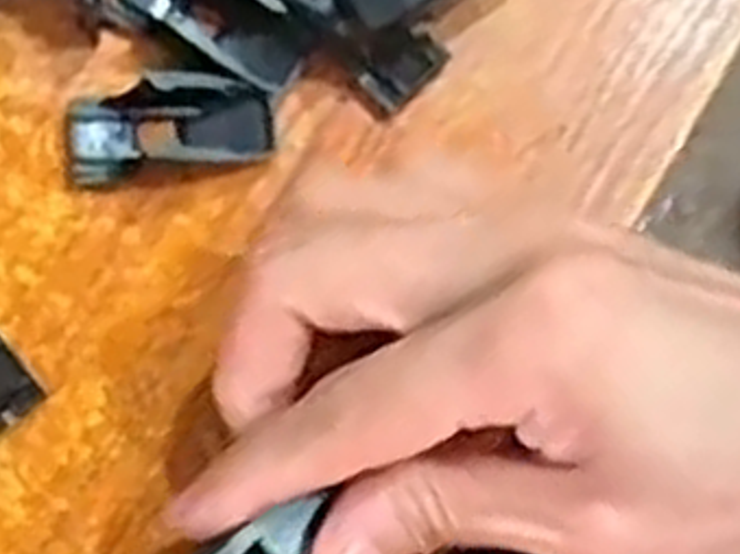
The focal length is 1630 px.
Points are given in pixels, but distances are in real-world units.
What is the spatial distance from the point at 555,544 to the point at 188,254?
0.319 feet

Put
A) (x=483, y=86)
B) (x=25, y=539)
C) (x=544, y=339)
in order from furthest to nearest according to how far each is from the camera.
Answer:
(x=483, y=86) → (x=25, y=539) → (x=544, y=339)

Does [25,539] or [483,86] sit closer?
[25,539]

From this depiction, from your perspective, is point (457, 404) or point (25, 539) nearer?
point (457, 404)

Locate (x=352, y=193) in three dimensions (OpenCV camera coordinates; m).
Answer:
(-0.003, -0.015, 0.295)

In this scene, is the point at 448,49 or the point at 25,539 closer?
the point at 25,539

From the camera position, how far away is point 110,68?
335 mm

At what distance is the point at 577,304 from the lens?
0.858 feet

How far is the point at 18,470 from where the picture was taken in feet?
1.027

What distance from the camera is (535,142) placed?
1.110ft

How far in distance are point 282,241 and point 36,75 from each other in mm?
79

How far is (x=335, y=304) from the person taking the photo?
283 millimetres

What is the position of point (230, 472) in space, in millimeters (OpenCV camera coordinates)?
(-25, 34, 286)

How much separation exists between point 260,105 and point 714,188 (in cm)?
67.9

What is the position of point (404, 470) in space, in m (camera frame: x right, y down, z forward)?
(0.006, 0.034, 0.283)

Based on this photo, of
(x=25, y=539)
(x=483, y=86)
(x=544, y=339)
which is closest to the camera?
(x=544, y=339)

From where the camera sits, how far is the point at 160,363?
1.048 ft

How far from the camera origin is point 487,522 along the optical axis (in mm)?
282

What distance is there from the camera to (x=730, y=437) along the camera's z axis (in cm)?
27.1

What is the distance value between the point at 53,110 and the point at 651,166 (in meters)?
0.124

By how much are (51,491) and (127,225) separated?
0.181ft

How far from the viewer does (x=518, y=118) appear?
1.113ft
